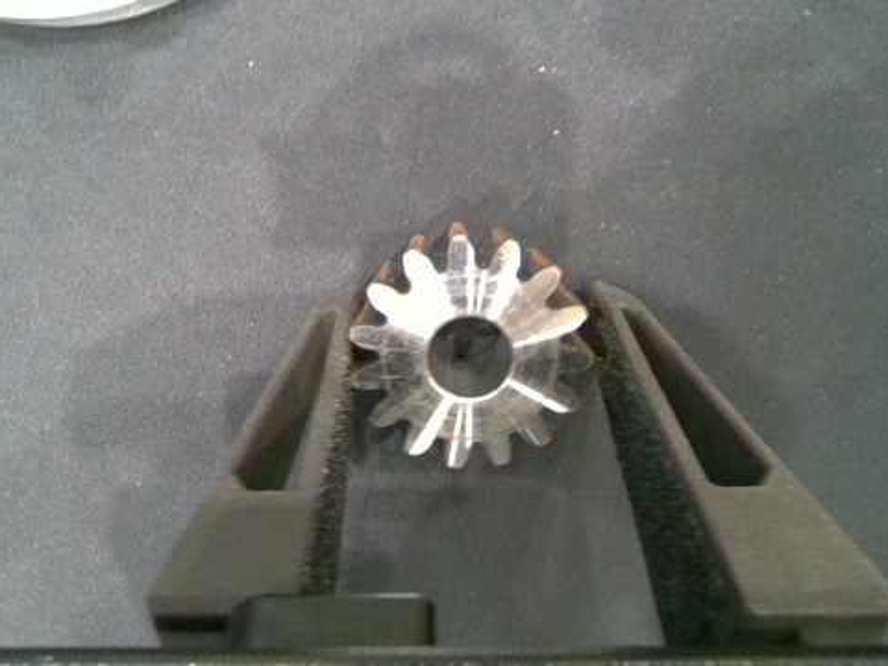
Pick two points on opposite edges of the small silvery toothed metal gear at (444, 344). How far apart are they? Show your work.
Actual size ~ 3.9 cm
Endpoints: (350, 335), (569, 356)
Size in pixels = sqrt((569 - 350)**2 + (356 - 335)**2) = 220 px
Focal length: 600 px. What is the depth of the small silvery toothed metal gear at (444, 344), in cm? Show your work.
Depth = focal length * actual size / size in pixels = 600 * 3.9 / 220 = 10.6 cm
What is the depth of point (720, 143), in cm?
11.4
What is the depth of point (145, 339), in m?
0.132
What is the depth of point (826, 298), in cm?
12.1
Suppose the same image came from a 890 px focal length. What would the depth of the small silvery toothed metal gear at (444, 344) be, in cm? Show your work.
Depth = focal length * actual size / size in pixels = 890 * 3.9 / 220 = 15.8 cm
